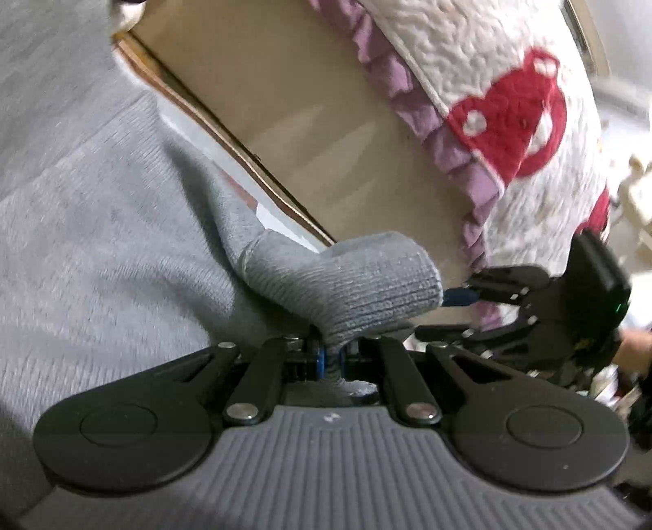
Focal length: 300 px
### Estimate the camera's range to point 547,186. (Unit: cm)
40.6 cm.

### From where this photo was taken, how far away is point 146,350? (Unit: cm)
12.6 cm.

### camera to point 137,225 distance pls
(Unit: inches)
6.2 in.

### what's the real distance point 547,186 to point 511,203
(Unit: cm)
8.6 cm.

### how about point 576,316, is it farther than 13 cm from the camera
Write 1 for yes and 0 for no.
1

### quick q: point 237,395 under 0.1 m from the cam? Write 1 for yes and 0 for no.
1

